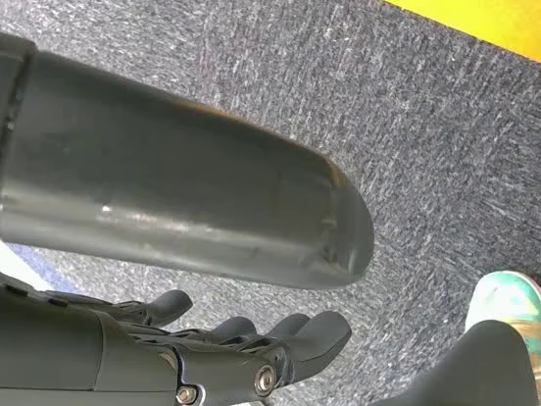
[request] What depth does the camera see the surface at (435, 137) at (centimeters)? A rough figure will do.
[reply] 60cm
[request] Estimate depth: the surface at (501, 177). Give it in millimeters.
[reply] 582mm
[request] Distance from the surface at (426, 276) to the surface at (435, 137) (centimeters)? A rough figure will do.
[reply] 22cm
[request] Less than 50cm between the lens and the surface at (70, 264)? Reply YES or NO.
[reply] NO
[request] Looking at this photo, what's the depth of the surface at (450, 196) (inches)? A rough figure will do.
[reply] 24in
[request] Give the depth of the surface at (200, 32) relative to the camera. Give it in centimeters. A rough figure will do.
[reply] 72cm
